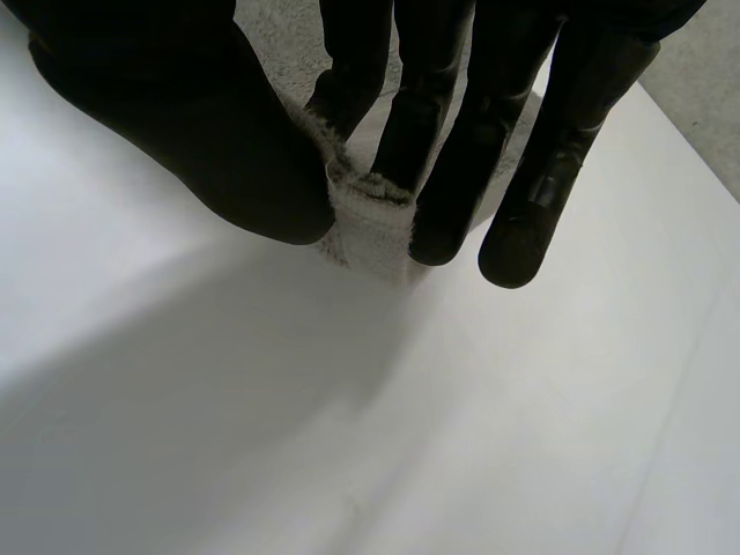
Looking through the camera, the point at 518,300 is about 280 millimeters away.
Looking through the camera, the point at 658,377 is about 321 millimeters away.
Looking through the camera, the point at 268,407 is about 183 millimeters away.
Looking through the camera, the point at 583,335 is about 297 millimeters away.
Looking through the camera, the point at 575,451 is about 251 millimeters away.
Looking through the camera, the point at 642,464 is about 274 millimeters away.
